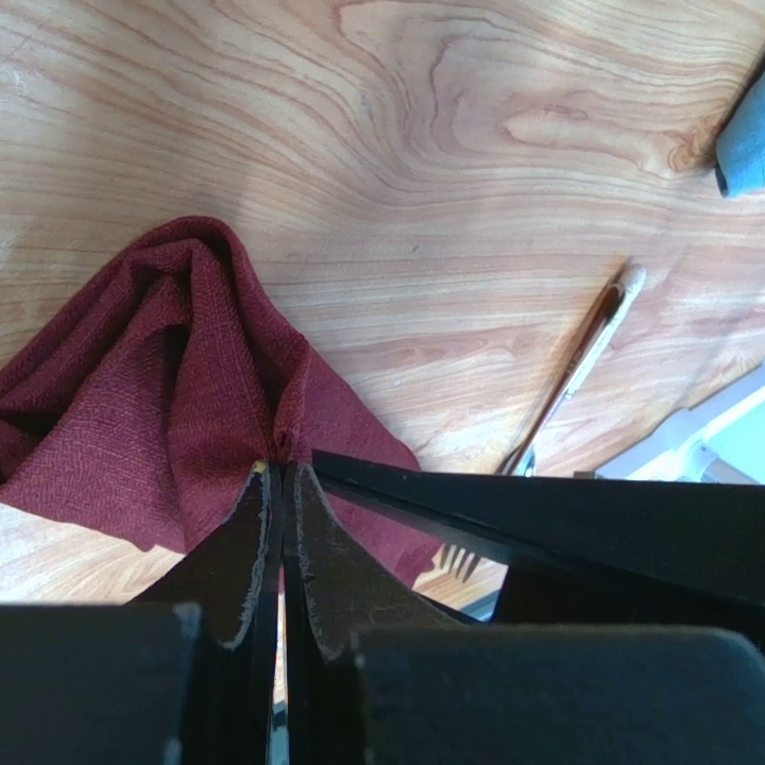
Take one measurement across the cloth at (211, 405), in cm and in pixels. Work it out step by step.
Real size ≈ 7.9 cm
Endpoints: (69, 522), (300, 334)
Apparent size = √((300 - 69)² + (522 - 334)²) = 298 px
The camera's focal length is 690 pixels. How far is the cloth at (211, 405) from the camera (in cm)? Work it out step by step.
Distance = focal length × real size / apparent size = 690 × 7.9 / 298 = 18.3 cm
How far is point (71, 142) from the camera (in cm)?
14.8
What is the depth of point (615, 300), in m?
0.350
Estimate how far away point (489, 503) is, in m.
0.148
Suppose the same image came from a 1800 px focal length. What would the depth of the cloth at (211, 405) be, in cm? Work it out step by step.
Distance = focal length × real size / apparent size = 1800 × 7.9 / 298 = 47.7 cm
